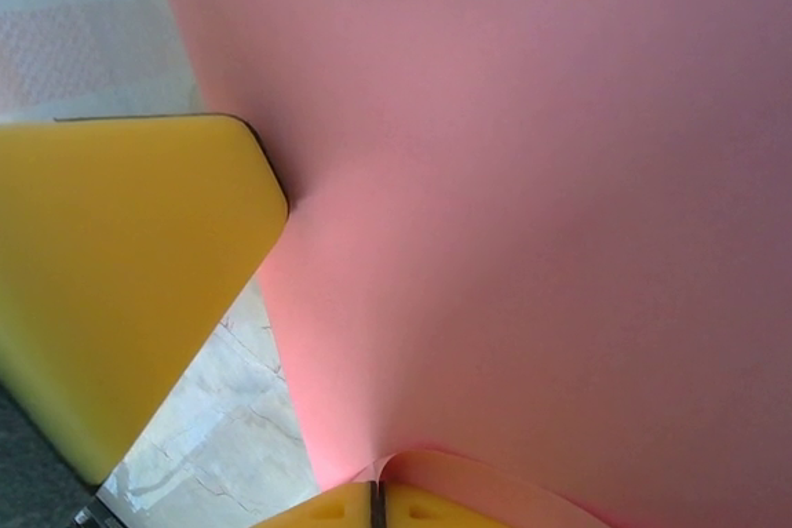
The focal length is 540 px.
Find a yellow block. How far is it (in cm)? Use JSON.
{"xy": [99, 241], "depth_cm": 4.9}
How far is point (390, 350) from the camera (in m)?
0.074
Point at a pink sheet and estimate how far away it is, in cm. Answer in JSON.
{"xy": [537, 272], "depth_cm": 5.2}
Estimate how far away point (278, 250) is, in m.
0.082
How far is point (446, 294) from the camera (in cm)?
6.1
